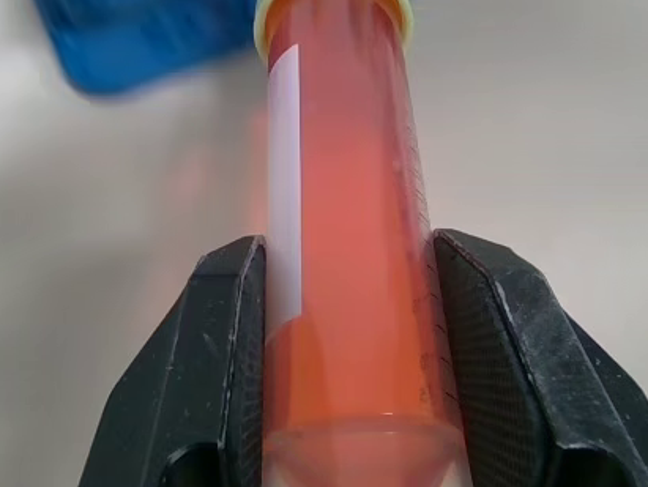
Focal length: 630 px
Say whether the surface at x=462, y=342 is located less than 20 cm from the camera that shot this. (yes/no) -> yes
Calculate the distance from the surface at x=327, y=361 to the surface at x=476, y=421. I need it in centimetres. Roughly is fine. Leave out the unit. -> 2
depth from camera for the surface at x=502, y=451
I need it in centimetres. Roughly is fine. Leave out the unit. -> 7
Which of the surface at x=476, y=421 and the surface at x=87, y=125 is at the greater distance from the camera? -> surface at x=87, y=125
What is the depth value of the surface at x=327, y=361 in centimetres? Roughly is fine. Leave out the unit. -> 8
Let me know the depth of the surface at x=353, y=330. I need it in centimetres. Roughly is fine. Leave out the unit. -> 8
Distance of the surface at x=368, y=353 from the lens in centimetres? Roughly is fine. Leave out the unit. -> 8
